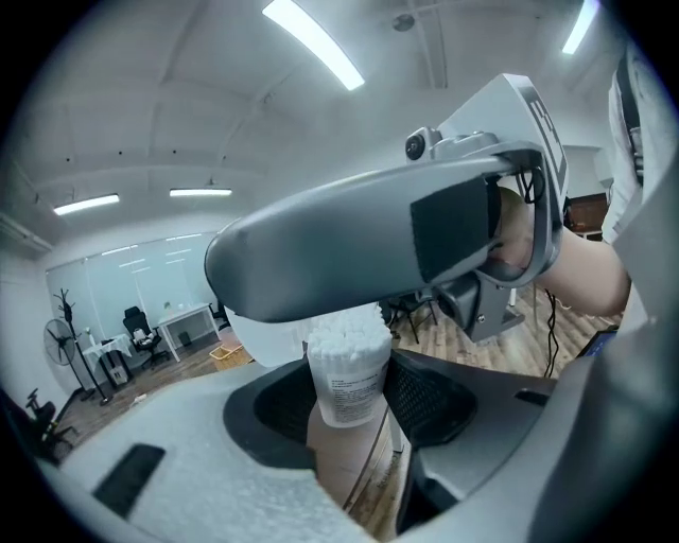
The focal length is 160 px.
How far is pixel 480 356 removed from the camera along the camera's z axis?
1110 mm

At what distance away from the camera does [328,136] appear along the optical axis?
250.2 cm

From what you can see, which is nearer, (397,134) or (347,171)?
(397,134)

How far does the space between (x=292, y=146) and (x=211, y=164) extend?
5.821ft

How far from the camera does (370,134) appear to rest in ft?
7.13

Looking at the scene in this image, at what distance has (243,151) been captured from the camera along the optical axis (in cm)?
260.6

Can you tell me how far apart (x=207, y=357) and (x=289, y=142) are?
4482 millimetres

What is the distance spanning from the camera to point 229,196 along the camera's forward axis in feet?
11.95

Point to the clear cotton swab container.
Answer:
(347, 372)

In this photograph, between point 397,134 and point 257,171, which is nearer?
point 397,134

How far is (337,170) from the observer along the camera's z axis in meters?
2.65

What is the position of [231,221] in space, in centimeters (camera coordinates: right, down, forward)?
(-308.2, -138.8, 372.4)

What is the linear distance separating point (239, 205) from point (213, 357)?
15.670 feet

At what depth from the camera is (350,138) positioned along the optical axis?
2.34m

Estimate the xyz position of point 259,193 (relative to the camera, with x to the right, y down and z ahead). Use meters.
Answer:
(-2.389, -2.191, 3.894)

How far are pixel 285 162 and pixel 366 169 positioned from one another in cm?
204.2

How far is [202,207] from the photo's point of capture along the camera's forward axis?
9.947ft

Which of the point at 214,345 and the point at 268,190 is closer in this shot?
the point at 214,345
